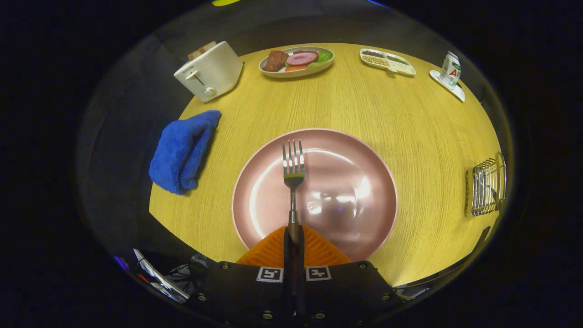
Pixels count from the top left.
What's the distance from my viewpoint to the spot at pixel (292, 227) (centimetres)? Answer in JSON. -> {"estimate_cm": 12.9}
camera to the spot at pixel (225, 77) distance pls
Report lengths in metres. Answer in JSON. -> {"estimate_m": 0.244}
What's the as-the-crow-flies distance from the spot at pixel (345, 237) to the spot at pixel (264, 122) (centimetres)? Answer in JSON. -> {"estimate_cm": 21.8}
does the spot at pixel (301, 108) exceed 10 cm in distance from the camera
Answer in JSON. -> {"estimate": true}
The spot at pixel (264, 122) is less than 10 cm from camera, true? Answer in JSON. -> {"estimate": false}
